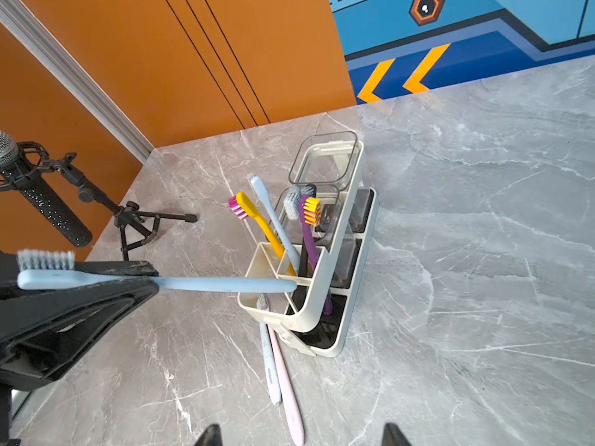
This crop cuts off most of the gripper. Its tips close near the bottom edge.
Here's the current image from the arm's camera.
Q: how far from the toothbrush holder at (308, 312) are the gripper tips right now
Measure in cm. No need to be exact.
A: ~19 centimeters
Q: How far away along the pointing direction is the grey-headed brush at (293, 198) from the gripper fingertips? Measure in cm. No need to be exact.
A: ~17 centimeters
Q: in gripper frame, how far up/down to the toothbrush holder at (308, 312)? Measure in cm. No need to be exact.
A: down by 8 centimeters
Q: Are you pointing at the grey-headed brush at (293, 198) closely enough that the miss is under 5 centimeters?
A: yes
